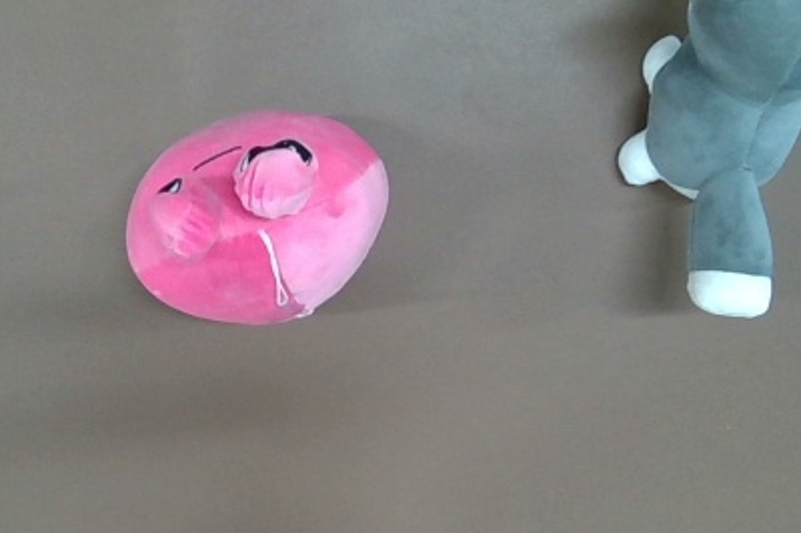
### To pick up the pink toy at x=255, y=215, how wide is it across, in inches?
~6.8 in

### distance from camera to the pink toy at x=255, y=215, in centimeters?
~47.7 cm

